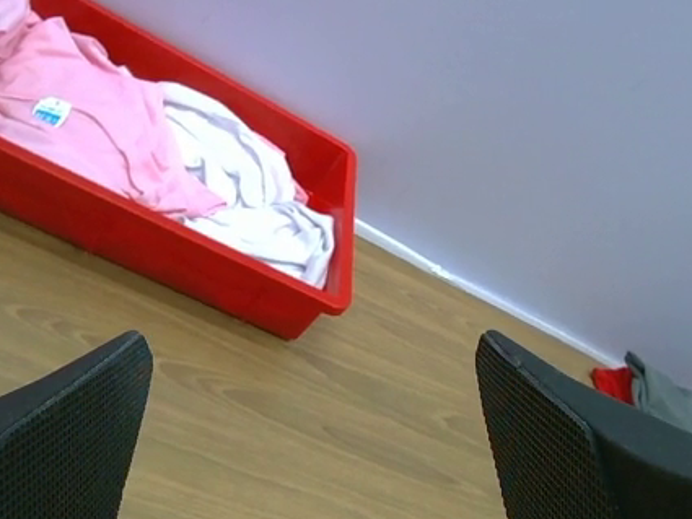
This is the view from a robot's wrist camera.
Can you tell how far the spot at (295, 495) is from the camera?
Options: 30 in | 13 in | 19 in
Answer:
19 in
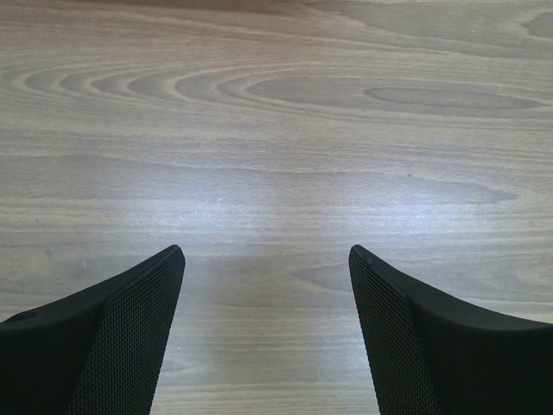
Can you tell how far the spot at (65, 67) is from the camera?
Options: 22 in | 10 in
Answer:
10 in
